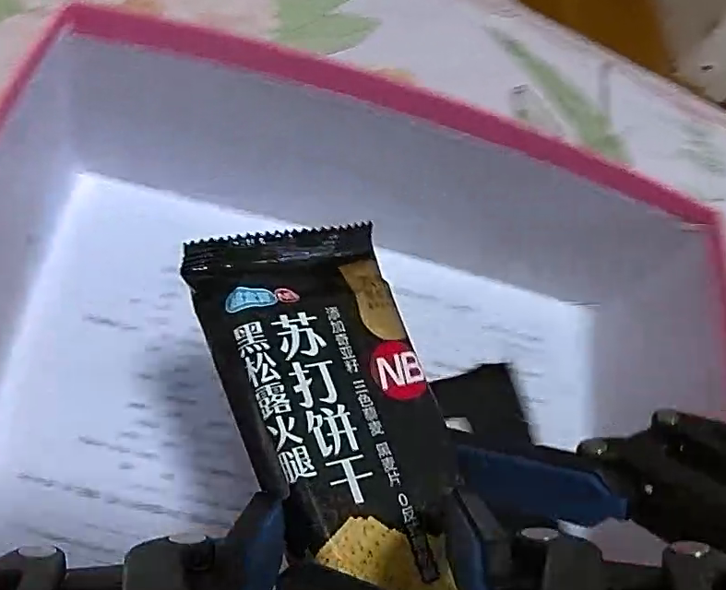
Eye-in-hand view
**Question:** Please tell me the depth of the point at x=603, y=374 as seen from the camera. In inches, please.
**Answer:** about 13.5 inches

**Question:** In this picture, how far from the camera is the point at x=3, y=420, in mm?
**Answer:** about 250 millimeters

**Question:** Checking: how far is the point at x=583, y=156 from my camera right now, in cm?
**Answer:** about 26.5 centimeters

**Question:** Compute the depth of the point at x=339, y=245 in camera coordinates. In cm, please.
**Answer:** about 19.1 centimeters

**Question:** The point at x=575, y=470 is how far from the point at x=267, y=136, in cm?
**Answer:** about 18.1 centimeters

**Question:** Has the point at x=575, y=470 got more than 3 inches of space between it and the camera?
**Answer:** yes

